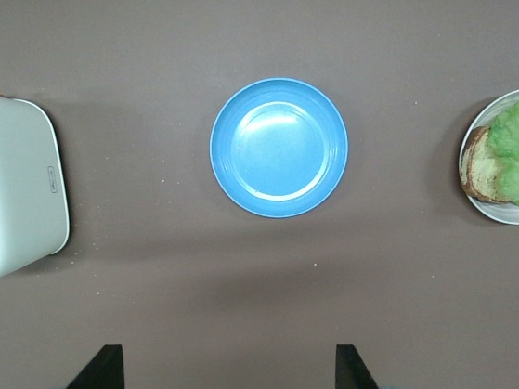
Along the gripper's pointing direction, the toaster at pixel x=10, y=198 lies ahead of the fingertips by 25.8 centimetres.
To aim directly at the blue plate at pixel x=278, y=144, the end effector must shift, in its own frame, up.
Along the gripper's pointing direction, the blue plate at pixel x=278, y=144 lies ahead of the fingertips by 38.0 centimetres.
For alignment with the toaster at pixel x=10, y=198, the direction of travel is left.
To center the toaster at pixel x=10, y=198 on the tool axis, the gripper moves 27.4 centimetres left and 6.0 centimetres up.
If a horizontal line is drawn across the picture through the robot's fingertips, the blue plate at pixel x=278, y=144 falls above it.
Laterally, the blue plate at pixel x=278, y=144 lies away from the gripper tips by 4.7 centimetres right.
